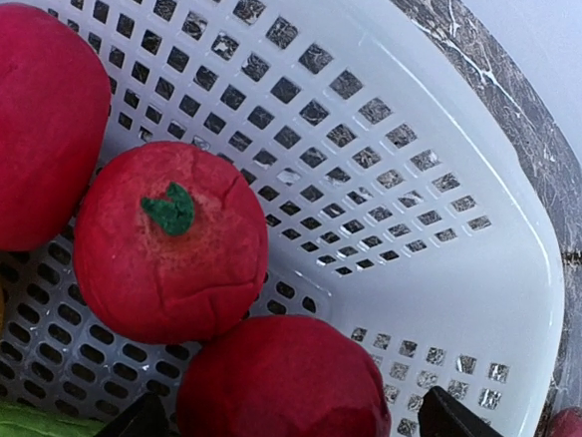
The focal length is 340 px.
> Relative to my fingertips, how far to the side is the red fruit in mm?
Left 5mm.
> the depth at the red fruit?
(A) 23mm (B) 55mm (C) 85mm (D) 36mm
C
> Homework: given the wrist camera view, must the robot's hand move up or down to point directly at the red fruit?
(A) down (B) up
B
